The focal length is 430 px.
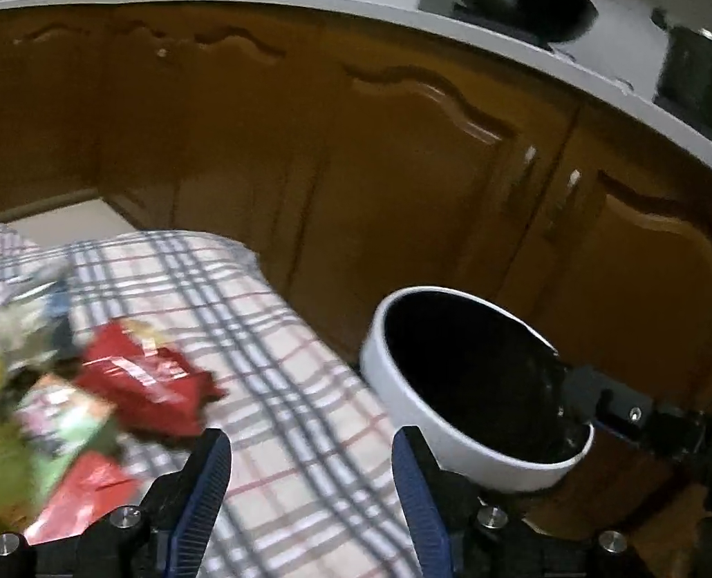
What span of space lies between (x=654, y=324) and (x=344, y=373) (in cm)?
50.5

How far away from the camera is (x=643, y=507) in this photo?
0.568m

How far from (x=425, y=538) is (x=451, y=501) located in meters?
0.010

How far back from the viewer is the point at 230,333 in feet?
0.964

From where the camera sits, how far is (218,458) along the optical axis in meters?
0.101

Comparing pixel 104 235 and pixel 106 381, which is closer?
pixel 106 381

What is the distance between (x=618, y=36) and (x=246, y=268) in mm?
904

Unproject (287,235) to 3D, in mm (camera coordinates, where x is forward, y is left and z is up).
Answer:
(871, 140, 111)

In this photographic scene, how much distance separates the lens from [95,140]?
1235mm

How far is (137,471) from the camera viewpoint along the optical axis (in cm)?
18.7

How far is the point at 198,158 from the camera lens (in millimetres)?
963

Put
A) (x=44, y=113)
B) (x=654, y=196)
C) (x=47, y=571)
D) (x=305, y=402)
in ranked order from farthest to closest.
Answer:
(x=44, y=113)
(x=654, y=196)
(x=305, y=402)
(x=47, y=571)

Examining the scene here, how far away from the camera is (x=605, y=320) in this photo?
0.558m

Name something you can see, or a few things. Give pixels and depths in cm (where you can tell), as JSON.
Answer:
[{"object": "red wrapper", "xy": [148, 386], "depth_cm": 19.8}, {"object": "black liner", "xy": [473, 393], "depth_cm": 42.3}, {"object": "white counter", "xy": [638, 103], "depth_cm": 41.9}, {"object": "black pot", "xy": [701, 76]}]

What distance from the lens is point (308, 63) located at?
0.707m

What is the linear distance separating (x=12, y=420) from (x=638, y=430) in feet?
0.916

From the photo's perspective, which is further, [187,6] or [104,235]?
[104,235]

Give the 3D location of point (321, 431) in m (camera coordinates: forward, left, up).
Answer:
(0.244, 0.020, -0.084)
